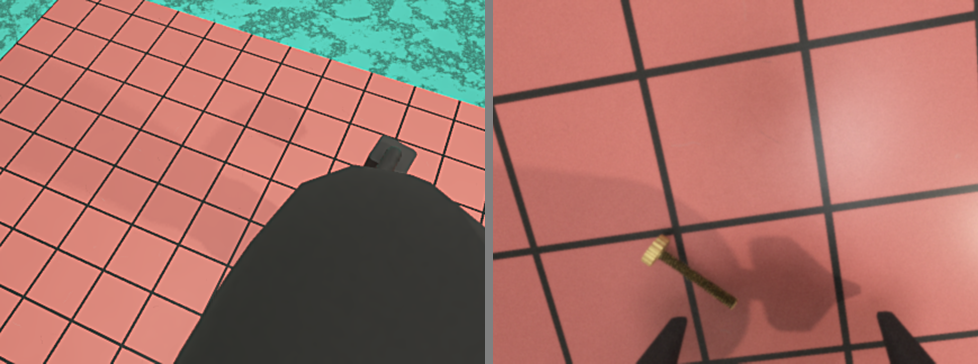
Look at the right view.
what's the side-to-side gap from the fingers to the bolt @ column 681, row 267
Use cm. left 3.8
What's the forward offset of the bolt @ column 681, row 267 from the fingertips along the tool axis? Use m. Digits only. 0.013
